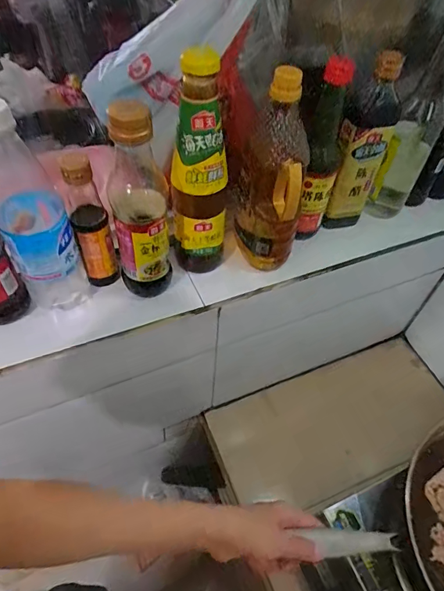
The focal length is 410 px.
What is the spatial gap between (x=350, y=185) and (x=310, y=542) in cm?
44.8

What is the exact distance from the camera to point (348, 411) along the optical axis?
2.648ft

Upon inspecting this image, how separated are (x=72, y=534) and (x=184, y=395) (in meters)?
0.356

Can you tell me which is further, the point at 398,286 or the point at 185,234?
the point at 398,286

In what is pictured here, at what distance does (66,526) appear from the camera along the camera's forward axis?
1.207 ft

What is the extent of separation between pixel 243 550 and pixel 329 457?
40.8 centimetres

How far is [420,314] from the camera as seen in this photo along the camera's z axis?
85.7 cm

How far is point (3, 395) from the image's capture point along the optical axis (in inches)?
19.47

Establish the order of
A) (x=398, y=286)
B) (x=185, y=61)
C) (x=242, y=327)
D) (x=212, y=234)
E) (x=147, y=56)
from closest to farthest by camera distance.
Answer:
(x=185, y=61) < (x=147, y=56) < (x=212, y=234) < (x=242, y=327) < (x=398, y=286)

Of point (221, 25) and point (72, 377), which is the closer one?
point (221, 25)

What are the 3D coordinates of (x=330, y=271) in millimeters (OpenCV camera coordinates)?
(158, -35, 591)

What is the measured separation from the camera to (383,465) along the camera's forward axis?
2.497 feet

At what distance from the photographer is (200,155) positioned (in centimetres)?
42.4

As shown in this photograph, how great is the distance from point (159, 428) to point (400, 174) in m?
0.599

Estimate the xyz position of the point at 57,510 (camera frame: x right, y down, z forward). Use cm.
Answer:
(-14.7, 19.3, 36.5)

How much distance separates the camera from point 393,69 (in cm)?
46.8

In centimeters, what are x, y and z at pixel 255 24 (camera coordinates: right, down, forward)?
(3.7, -30.3, 45.5)

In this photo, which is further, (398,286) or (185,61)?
(398,286)

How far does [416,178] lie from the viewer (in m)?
0.610

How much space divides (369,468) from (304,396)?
0.569ft

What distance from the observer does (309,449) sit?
789mm

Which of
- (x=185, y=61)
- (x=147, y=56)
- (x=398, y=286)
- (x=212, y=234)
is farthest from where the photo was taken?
(x=398, y=286)

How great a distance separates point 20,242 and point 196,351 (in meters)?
0.291
